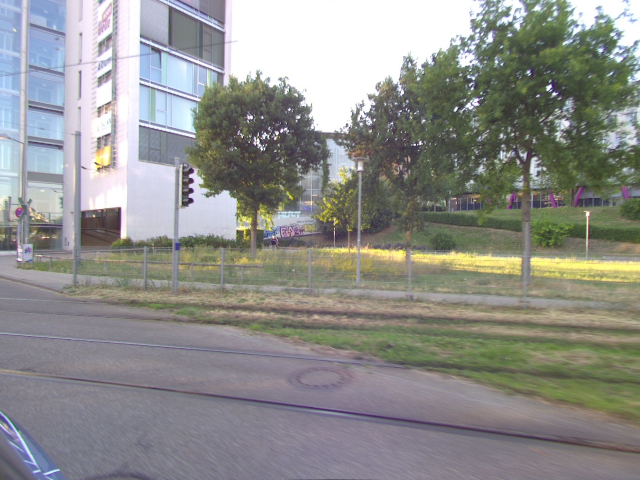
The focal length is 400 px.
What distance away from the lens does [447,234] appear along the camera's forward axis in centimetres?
5000

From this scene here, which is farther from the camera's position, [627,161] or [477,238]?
[477,238]

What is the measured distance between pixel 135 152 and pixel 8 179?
21.8m

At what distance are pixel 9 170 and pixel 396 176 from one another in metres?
36.1

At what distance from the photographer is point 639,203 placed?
44.0 m

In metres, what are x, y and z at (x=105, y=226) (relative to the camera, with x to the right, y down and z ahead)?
(-27.07, -1.65, 51.63)

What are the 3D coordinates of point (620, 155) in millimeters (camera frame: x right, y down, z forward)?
(9624, -2619, 12398)

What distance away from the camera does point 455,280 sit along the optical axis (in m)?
15.9

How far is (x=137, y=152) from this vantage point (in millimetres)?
30351

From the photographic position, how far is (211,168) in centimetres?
2196

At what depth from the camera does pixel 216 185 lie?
25653 mm

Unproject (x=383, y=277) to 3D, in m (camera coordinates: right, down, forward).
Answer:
(2.56, 1.47, 15.94)

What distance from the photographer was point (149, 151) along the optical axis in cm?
3205

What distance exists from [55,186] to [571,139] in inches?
1731

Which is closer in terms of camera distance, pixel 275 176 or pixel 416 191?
pixel 416 191

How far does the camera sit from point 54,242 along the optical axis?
40.7 metres

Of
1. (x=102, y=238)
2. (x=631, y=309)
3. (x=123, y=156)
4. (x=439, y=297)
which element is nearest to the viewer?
(x=631, y=309)

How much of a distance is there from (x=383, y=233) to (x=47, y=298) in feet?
171

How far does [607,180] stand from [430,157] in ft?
19.7

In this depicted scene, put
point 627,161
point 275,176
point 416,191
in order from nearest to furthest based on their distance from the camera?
point 627,161
point 416,191
point 275,176

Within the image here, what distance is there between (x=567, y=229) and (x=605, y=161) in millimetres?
36664

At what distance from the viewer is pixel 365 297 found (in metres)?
10.0

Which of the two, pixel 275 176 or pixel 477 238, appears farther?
pixel 477 238
